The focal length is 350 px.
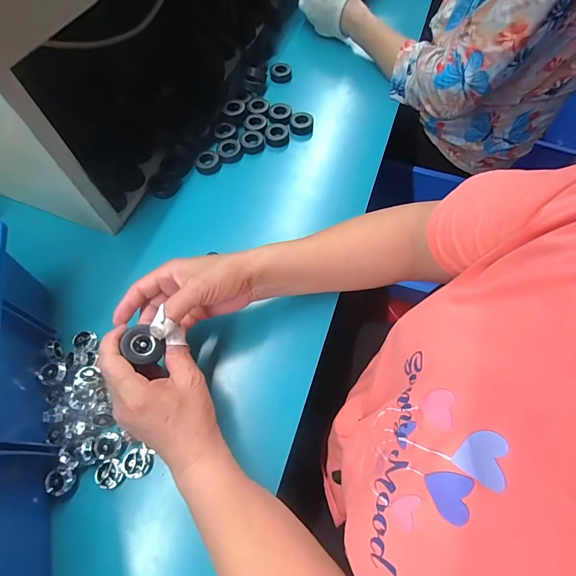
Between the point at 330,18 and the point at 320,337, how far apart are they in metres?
0.634

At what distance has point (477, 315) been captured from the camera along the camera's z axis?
250 millimetres

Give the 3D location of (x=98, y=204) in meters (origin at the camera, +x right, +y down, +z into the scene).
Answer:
(-0.237, -0.104, 0.434)

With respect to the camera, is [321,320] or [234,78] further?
[234,78]

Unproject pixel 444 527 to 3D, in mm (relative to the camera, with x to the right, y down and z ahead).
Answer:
(88, 135, 195)

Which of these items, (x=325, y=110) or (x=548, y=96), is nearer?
(x=325, y=110)

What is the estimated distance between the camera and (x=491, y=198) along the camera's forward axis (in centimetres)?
30.6

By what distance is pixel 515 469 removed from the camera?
176 millimetres

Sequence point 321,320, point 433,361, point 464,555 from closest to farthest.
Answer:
1. point 464,555
2. point 433,361
3. point 321,320

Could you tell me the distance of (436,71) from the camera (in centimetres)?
54.7

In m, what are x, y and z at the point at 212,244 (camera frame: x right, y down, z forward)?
(-0.127, -0.073, 0.580)

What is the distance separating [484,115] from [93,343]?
82.4 cm

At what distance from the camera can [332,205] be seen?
60.5cm

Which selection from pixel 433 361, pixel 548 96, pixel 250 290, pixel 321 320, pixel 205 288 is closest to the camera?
pixel 433 361

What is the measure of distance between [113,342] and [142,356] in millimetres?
27

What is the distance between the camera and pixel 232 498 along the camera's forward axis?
28.7 centimetres

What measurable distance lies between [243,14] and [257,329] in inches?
25.46

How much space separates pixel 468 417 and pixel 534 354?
5.3cm

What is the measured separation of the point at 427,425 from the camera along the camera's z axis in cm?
23.6

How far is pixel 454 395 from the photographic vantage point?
22.7 cm

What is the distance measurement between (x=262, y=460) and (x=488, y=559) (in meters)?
0.226

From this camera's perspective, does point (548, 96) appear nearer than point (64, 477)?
No

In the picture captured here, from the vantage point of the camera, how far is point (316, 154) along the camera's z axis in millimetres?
578
